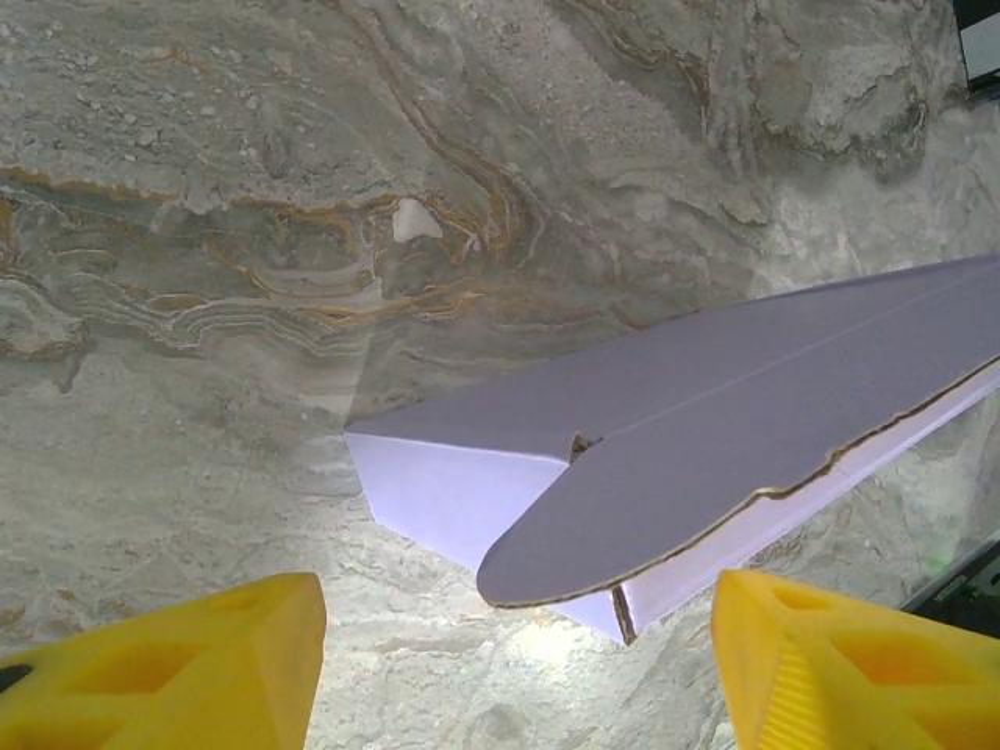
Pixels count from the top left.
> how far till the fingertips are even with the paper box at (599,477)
about 0.023 metres
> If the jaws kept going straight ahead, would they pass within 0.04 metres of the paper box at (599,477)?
yes
